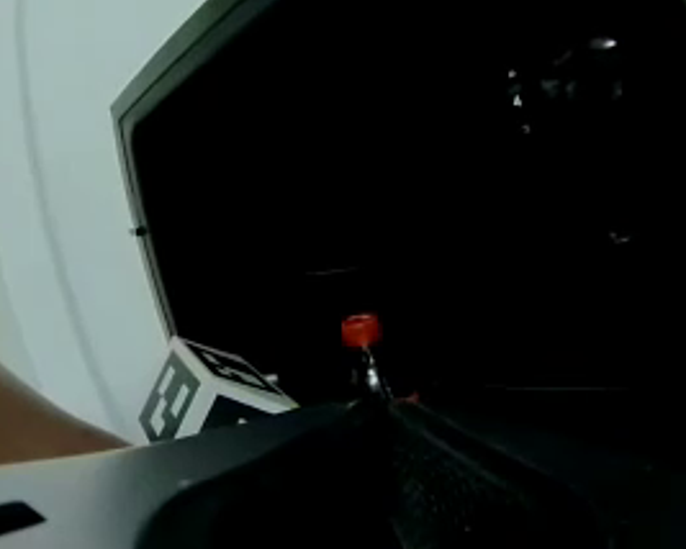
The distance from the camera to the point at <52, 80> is 22.9 inches.
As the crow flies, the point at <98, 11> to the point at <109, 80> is 6.0 inches.
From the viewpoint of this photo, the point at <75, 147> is 24.1 inches away.
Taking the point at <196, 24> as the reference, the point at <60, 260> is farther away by 16.9 inches.
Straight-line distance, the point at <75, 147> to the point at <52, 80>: 5.5 inches.
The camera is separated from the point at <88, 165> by 24.6 inches.
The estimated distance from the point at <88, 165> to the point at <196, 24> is 22.5 inches.
